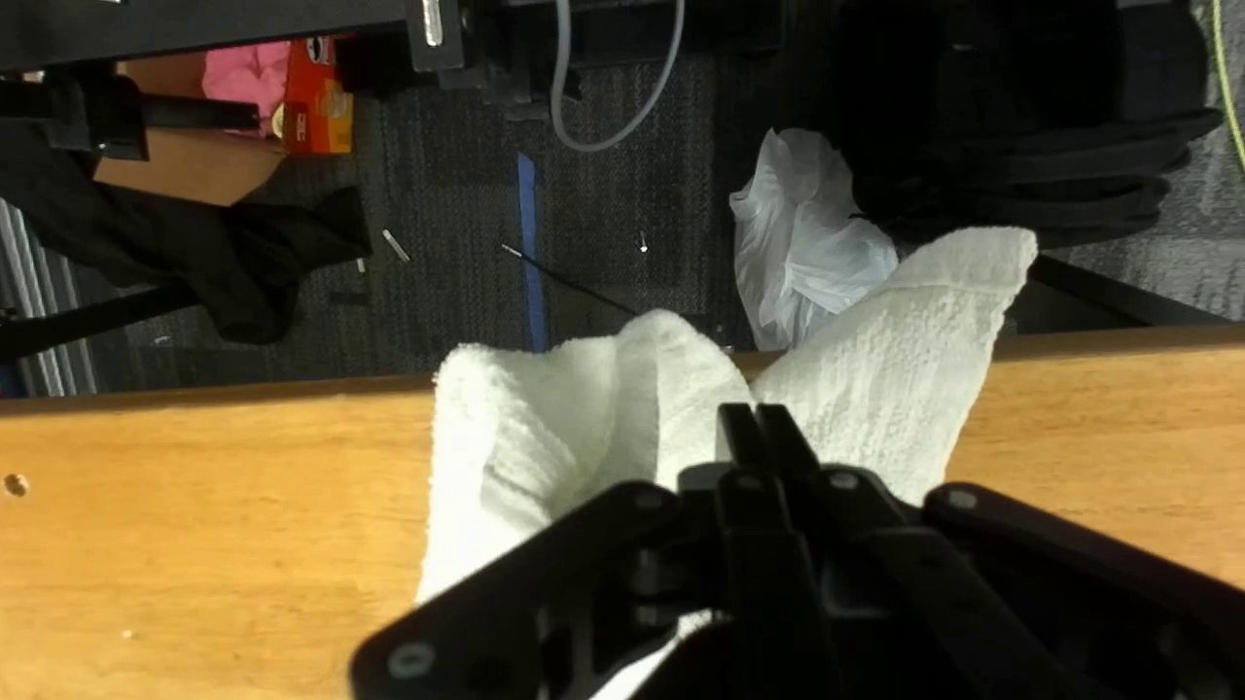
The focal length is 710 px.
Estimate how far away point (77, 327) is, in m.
0.957
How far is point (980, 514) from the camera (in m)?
0.115
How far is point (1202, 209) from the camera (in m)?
1.024
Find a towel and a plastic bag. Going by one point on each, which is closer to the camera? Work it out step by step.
Towel: at (613, 418), depth ≈ 19.0 cm
Plastic bag: at (806, 232), depth ≈ 98.1 cm
Comparison: 19.0 < 98.1
Closer: towel
